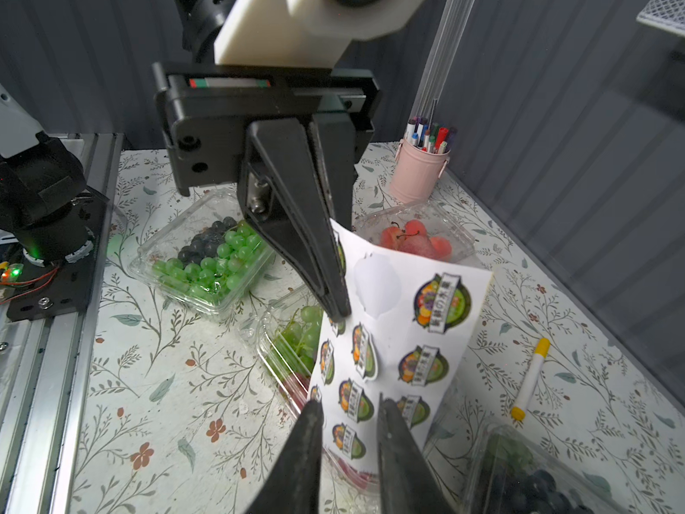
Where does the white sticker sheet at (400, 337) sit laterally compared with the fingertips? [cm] Right 1.6cm.
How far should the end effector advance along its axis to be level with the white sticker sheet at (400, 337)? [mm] 18mm.
